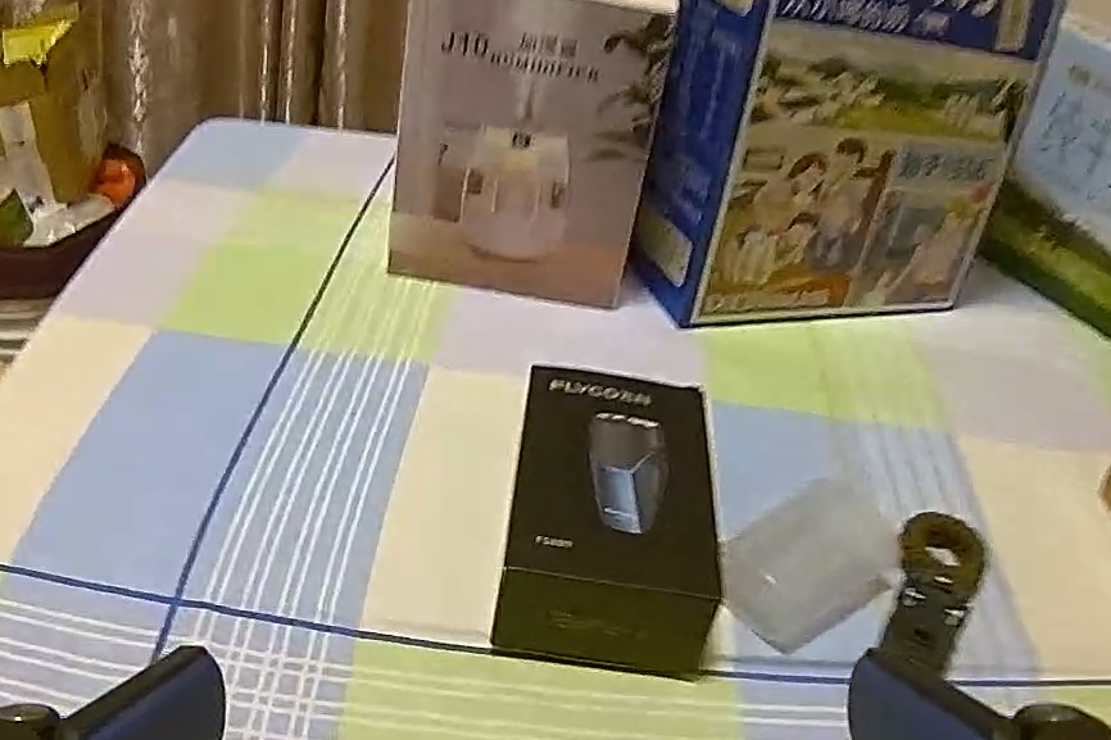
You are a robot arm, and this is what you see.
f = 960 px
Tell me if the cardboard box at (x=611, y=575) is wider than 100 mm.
no
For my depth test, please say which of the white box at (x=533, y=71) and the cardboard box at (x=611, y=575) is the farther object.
the white box
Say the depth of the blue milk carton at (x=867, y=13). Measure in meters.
0.443 m
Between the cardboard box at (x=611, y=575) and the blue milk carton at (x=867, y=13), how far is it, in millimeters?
322 mm
